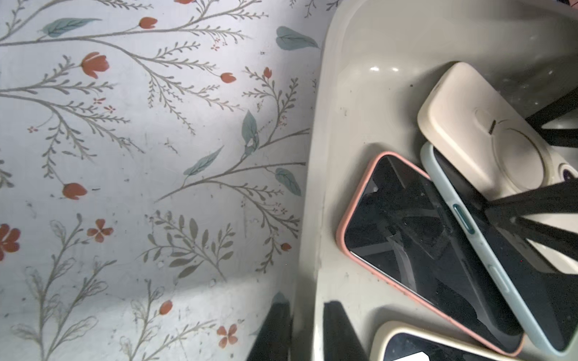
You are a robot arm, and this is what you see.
Can you estimate how far the pink-cased phone at (407, 237) is from the surface at (310, 56) in centimeters? Tell me briefly.
Answer:
It's about 13.8cm.
If I'm looking through this camera, how far away is the surface at (310, 56) in centimeters? Tell me briefly.
Answer:
It's about 18.0cm away.
I'd like to know which is nearer the camera: the surface at (274, 11) or the pink-cased phone at (407, 237). Tell me briefly.
Answer:
The pink-cased phone at (407, 237) is in front.
ok so the surface at (458, 108) and the surface at (269, 315), which one is further away from the camera in this shot
Tell me briefly.
Answer:
I'd go with the surface at (458, 108).
Where along the depth axis is the cream-cased phone at (464, 121), counting from the camera in centimeters? Tell me briefly.
Answer:
Roughly 15.2cm.
